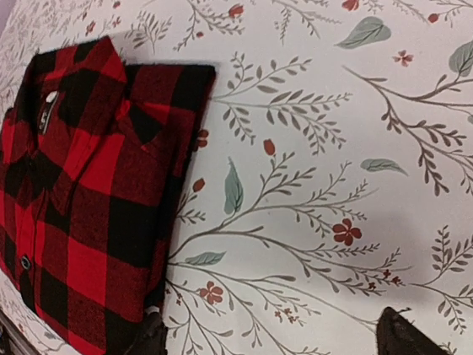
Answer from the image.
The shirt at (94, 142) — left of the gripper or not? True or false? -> True
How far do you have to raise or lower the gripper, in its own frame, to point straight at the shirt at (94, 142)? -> 4.0cm up
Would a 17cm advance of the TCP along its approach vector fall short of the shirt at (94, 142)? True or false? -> False
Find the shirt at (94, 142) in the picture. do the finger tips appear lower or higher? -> Lower
